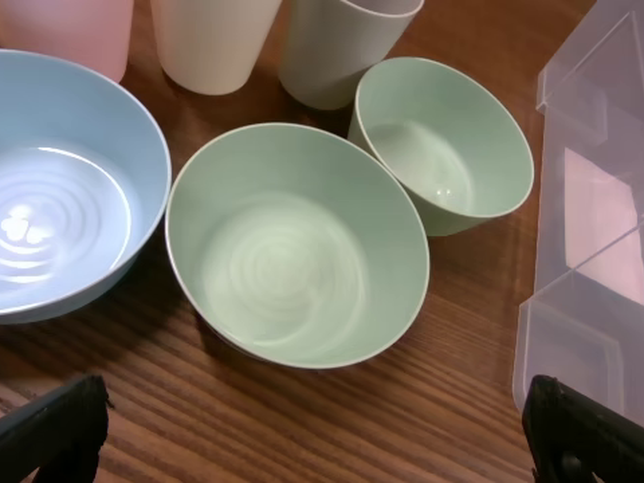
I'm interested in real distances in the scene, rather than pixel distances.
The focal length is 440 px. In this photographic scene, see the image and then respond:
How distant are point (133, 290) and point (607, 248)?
23.9 centimetres

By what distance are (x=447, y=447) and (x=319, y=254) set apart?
0.384 feet

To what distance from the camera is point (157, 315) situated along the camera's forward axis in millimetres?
200

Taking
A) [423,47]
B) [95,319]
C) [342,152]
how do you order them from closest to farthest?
[95,319], [342,152], [423,47]

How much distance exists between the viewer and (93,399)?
8.9cm

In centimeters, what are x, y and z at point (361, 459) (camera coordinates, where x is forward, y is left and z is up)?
(19.9, -1.8, -10.0)

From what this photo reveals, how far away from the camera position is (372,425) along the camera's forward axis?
20.8 cm

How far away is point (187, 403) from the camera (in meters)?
0.186

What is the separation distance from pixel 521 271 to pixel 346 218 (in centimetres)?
12.9

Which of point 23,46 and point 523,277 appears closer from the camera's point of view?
point 23,46

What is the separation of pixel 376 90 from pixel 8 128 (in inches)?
7.89

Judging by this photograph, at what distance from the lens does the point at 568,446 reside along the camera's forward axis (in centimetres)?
8.0

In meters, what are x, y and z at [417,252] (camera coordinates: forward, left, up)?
(0.213, -0.047, -0.006)

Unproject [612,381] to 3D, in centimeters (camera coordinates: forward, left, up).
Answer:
(18.9, -12.7, -6.1)

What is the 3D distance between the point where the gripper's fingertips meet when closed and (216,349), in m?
0.117

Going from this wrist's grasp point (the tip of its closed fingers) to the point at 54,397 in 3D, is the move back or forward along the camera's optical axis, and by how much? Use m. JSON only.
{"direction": "back", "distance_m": 0.017}

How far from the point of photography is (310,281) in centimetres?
23.2

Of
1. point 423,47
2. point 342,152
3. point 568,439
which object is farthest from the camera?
point 423,47

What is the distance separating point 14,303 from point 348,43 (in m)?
0.206

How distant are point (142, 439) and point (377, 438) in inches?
4.12

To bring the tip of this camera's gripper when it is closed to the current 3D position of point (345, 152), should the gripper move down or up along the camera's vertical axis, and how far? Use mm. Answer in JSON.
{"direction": "up", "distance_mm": 80}

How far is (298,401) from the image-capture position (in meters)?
0.202

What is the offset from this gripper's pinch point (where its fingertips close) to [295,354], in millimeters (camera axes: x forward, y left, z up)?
(114, 11, -20)

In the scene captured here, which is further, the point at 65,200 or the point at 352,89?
the point at 352,89

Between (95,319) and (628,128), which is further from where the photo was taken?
(628,128)

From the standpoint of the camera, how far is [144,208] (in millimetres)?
210

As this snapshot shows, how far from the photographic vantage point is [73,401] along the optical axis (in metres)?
0.082
